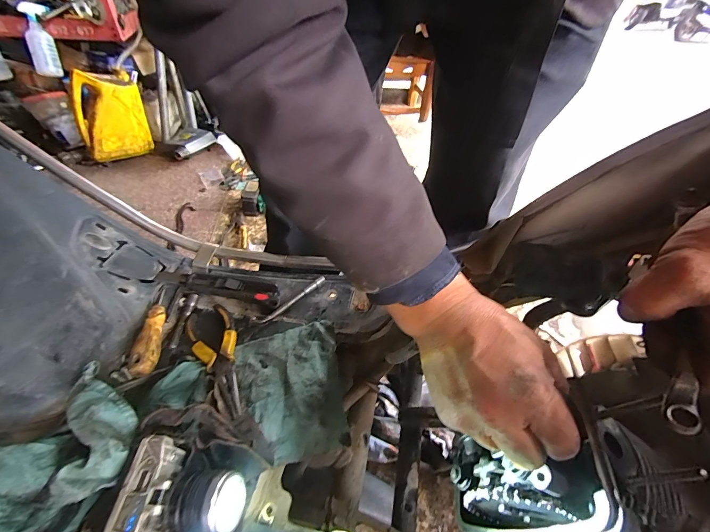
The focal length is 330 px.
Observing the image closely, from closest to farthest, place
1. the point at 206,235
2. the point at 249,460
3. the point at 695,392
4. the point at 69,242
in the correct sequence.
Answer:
the point at 695,392, the point at 249,460, the point at 69,242, the point at 206,235

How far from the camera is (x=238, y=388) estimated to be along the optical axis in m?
0.356

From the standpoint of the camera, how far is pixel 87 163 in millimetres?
1340

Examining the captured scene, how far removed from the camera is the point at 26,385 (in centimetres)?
32.2

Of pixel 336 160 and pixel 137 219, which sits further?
pixel 137 219

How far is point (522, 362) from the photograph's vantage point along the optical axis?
193mm

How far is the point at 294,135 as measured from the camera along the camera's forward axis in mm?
195

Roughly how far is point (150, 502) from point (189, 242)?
1.193 ft

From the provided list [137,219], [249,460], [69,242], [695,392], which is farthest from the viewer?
[137,219]

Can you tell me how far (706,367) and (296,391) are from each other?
31.9cm

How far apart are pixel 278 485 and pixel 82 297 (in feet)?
0.975

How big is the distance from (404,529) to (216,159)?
1.469 m

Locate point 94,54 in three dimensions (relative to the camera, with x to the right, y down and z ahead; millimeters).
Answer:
(-1182, -960, 1497)

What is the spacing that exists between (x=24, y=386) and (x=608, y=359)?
0.610 metres

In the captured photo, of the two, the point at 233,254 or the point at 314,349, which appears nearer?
the point at 314,349

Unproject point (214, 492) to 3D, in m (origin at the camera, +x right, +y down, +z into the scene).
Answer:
(-0.104, 0.169, 0.245)

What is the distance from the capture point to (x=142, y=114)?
1.369 metres

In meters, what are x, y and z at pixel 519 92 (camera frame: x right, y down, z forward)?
(0.179, -0.189, 0.358)

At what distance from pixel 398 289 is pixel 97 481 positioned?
0.276 metres

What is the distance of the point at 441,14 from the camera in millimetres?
339

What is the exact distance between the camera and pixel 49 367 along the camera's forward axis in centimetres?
33.5

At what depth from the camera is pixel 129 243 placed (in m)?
0.485

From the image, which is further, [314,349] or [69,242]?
[69,242]
